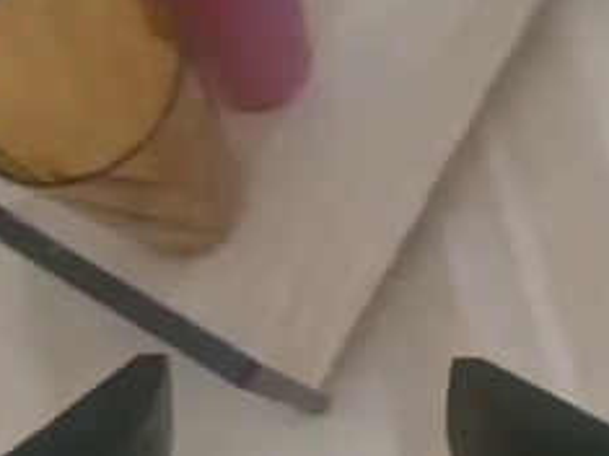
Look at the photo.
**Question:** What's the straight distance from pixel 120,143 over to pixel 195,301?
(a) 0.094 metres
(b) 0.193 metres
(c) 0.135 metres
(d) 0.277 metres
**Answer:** (a)

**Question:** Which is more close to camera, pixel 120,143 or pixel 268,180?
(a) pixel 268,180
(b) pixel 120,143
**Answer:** (b)

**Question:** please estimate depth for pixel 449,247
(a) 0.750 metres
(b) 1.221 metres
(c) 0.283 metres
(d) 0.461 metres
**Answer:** (d)

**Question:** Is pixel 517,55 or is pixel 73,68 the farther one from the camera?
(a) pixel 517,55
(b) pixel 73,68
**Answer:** (a)

